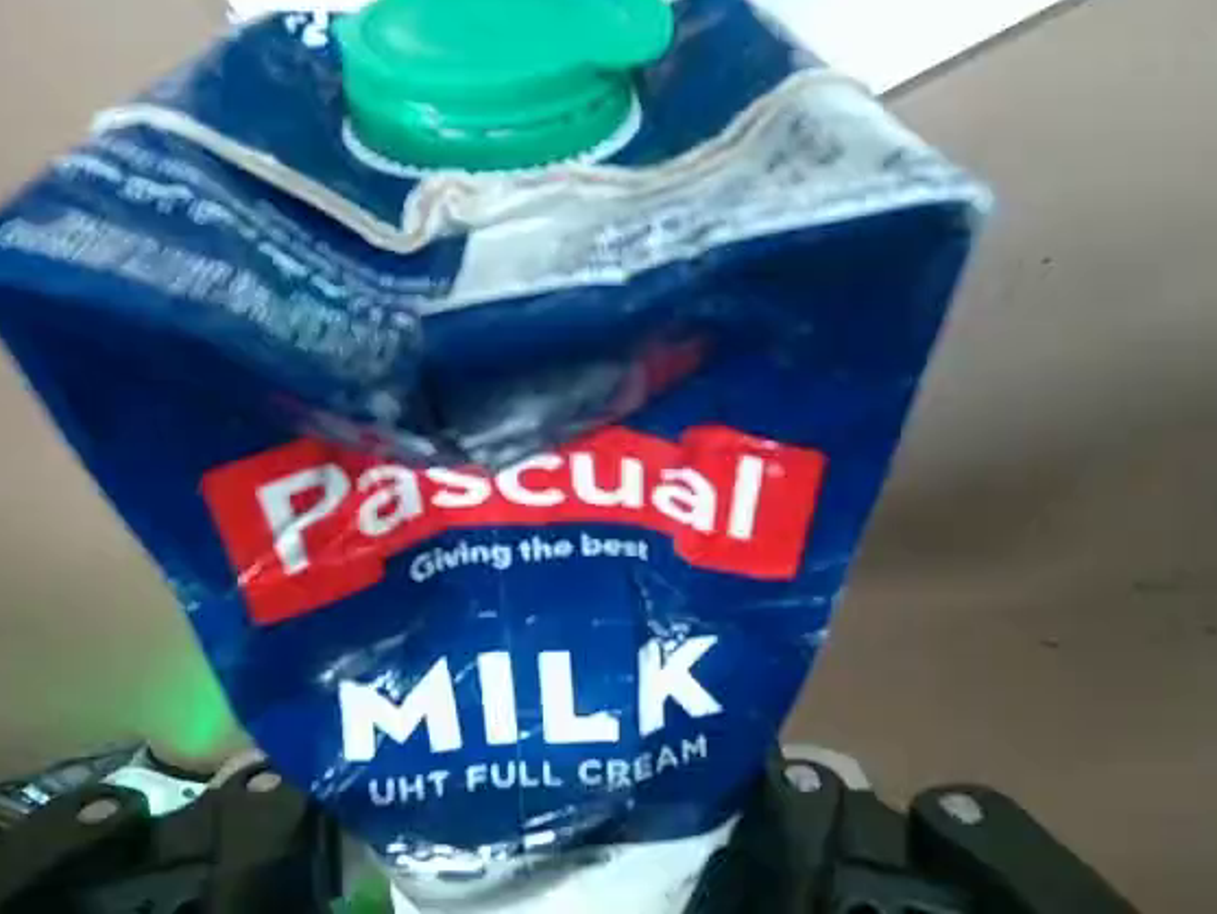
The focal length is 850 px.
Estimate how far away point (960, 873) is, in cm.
9.1
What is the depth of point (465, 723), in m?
0.085
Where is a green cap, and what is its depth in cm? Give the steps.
Pixel: (498, 70)
Edge pixels: (341, 73), (637, 73)
Span in the image = 637 - 341 = 296 px
True span: about 3.0 cm
Distance = focal length * true span / span in the image = 850 * 3.0 / 296 = 8.6 cm
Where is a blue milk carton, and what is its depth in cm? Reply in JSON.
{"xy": [539, 500], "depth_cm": 7.6}
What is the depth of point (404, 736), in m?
0.086
